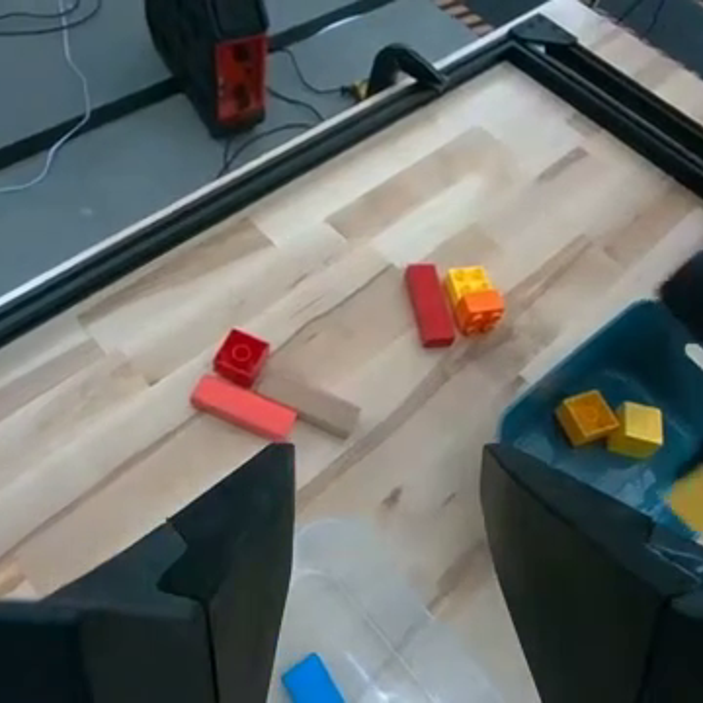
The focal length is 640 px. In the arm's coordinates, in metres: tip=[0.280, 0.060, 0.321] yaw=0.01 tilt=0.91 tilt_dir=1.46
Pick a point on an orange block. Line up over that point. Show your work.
Orange block: at (221, 399)
Going straight down, the gripper lands at: (267, 668)
Error right in the picture: about -0.043 m
Error up in the picture: about 0.175 m
Picture right, in the arm's axes = (cos(yaw), sin(yaw)) = (cos(0.01), sin(0.01)) = (1.000, 0.010)
Picture up, in the arm's axes = (-sin(yaw), cos(yaw)) = (-0.010, 1.000)
Move = error right * picture right + error up * picture up = -0.043 * (1.000, 0.010) + 0.175 * (-0.010, 1.000) = (-0.045, 0.175) m
Goal = tip + move = (0.280, 0.060) + (-0.045, 0.175) = (0.235, 0.235) m
Distance to move = sqrt((-0.045)^2 + 0.175^2) = 0.181 m
Lined up to begin with (within 0.02 m)? 0.181 >= 0.02, so no
